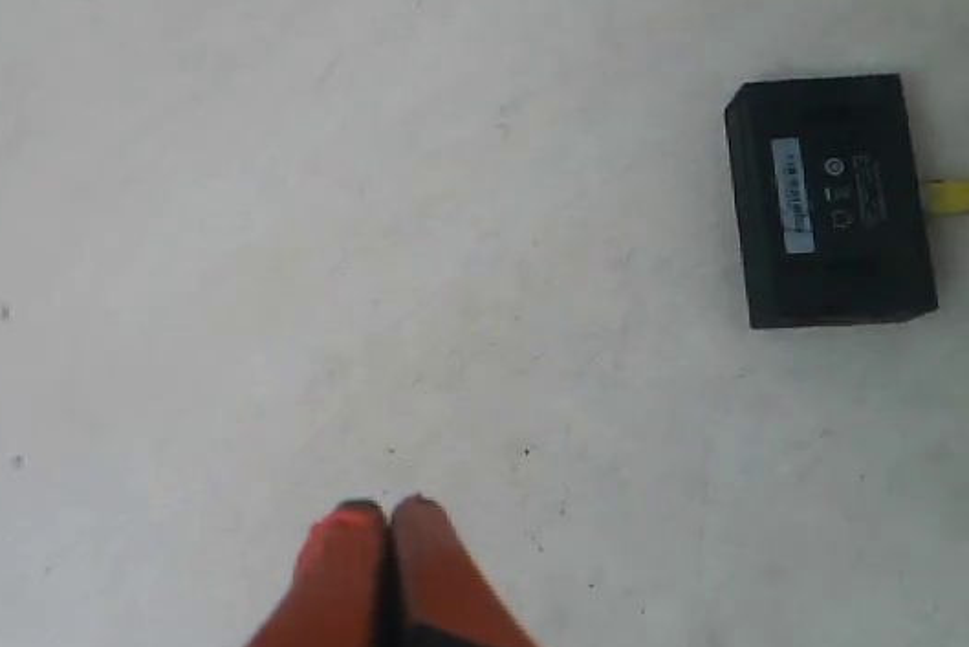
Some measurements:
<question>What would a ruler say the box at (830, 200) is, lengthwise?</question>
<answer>It measures roughly 8.3 cm.</answer>
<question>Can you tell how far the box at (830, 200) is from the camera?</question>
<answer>29.9 cm from the camera.</answer>
